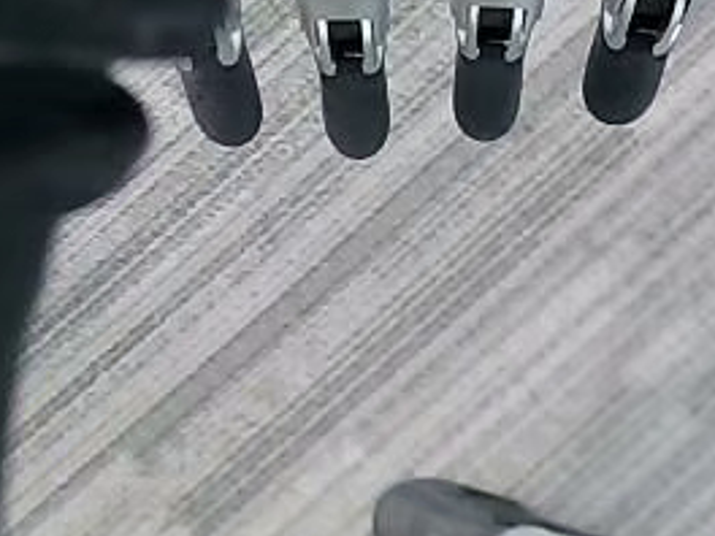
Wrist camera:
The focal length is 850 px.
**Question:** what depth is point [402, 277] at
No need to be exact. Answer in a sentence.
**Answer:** The distance from the camera to point [402, 277] is 62cm.

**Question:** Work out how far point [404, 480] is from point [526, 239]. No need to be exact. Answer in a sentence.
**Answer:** The straight-line distance between point [404, 480] and point [526, 239] is 19cm.

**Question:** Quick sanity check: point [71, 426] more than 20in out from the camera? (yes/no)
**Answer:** Yes

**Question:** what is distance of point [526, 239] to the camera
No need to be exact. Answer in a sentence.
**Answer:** Along the camera's viewing axis, point [526, 239] is 62cm out.

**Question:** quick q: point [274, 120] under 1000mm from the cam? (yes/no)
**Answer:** Yes

